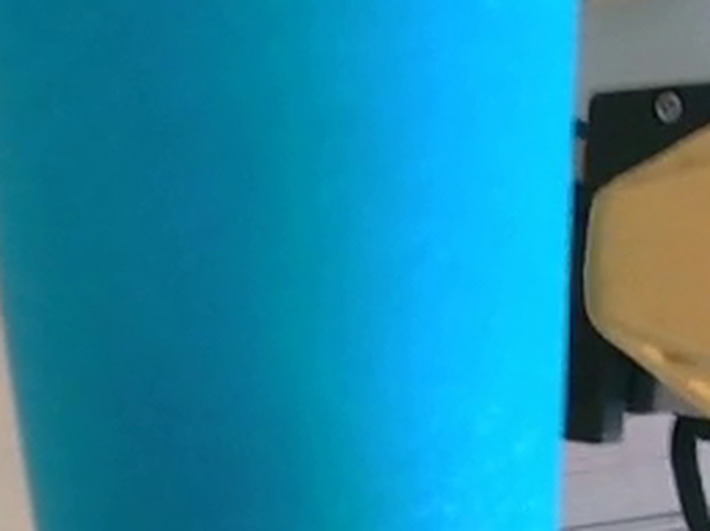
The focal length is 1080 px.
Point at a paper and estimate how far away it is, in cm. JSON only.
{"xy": [295, 317], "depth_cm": 4.1}
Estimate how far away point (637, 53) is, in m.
0.205
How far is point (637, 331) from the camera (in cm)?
12.3
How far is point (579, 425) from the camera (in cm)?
21.1
